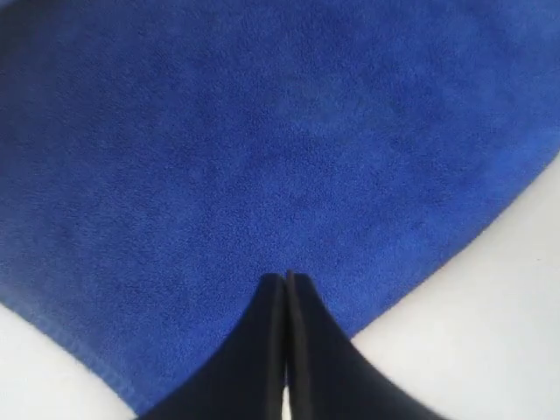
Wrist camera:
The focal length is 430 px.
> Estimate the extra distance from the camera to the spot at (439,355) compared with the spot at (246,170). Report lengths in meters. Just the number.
0.03
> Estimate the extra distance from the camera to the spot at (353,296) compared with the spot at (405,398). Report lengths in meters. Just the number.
0.15
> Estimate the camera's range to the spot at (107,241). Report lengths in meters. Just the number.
0.19
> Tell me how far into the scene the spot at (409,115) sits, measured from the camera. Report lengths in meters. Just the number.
0.20
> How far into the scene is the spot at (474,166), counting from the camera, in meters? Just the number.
0.21
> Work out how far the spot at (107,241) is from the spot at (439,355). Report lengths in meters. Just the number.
0.17
